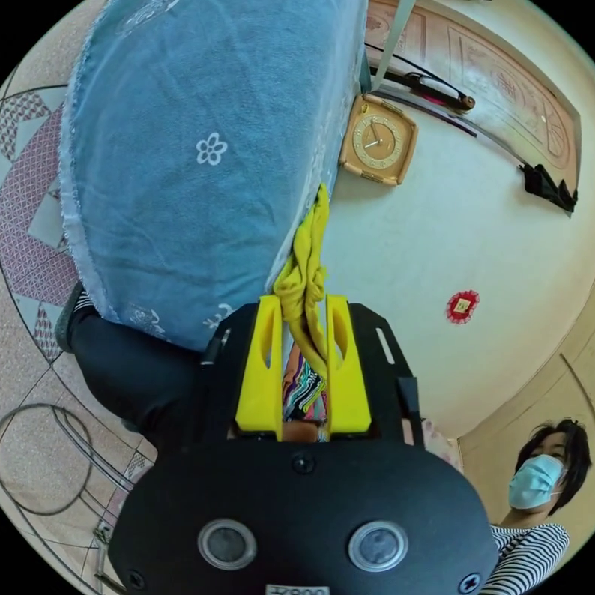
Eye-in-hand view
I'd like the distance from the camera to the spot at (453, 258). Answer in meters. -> Roughly 1.65 m from the viewpoint.
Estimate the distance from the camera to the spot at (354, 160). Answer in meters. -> Roughly 1.29 m.
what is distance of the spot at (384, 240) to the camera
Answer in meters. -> Looks like 1.73 m.
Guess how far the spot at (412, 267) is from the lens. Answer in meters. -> It's roughly 1.79 m from the lens.
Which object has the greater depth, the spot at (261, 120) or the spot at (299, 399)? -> The spot at (299, 399), by depth.
